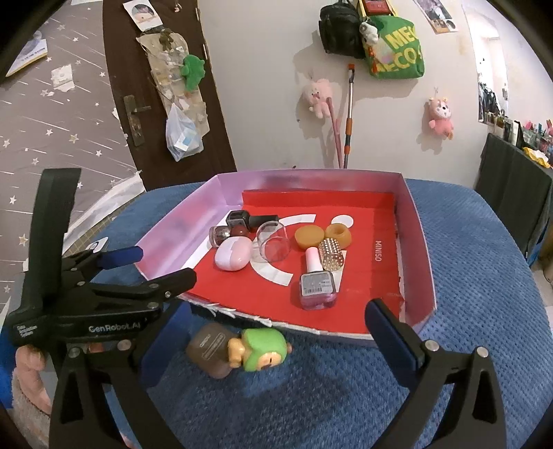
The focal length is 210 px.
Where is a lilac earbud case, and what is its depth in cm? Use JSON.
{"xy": [233, 259], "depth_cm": 25.1}
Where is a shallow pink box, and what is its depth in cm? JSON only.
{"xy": [423, 275], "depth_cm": 13.7}
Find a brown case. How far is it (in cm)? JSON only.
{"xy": [210, 349], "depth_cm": 16.7}
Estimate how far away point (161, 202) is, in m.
0.521
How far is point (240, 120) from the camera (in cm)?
130.7
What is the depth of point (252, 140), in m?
1.390
